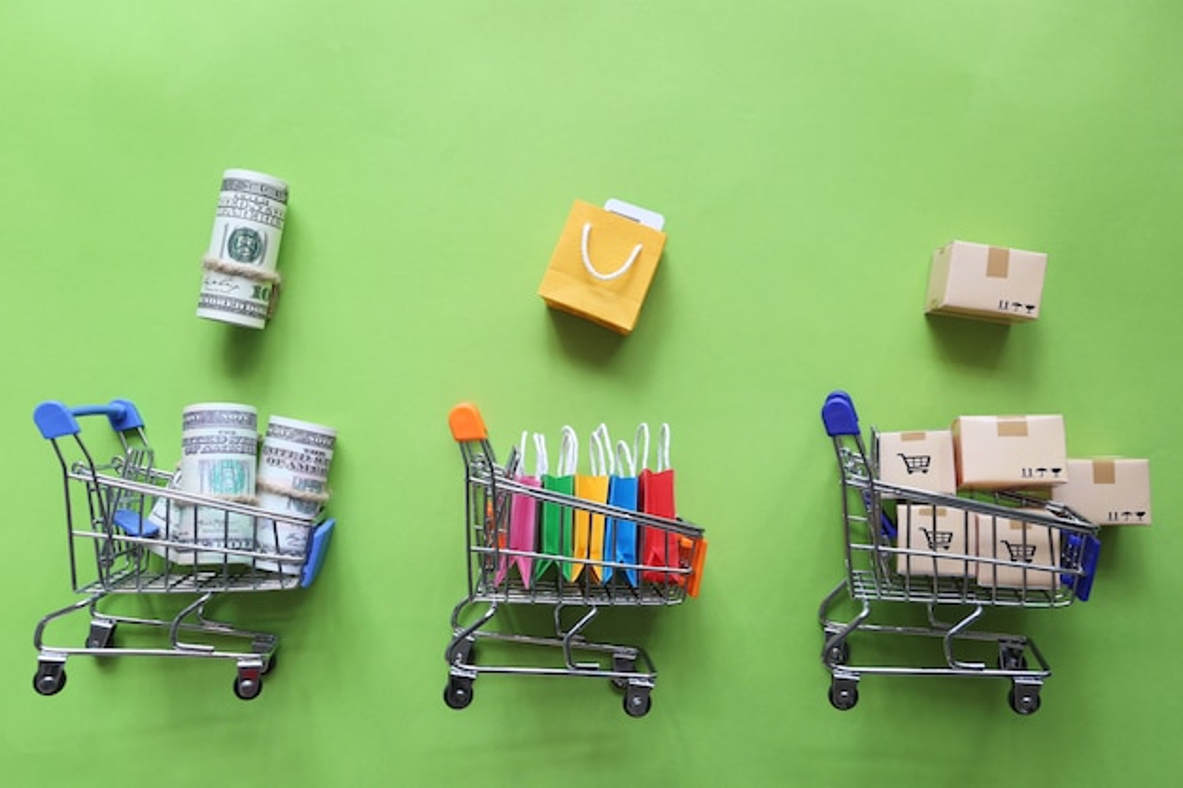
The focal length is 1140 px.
how far the rolled banknote at pixel (244, 250) from the shopping cart with blue handle at pixel (947, 573)
Measure in m. Return JSON.
Answer:
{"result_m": 0.329}
At what distance from the camera does the shopping cart with blue handle at pixel (947, 573) appear? Measure in m. Return JSON.
Answer:
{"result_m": 0.485}
Guess how far the spot at pixel (19, 165) is from the lens. Measure in m. Return JSON.
Answer:
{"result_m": 0.518}
Tell me how far into the scene the colorful mini paper shopping bag at pixel (586, 518) sits, measured from the camera. Measure in m. Return JSON.
Answer:
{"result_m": 0.469}
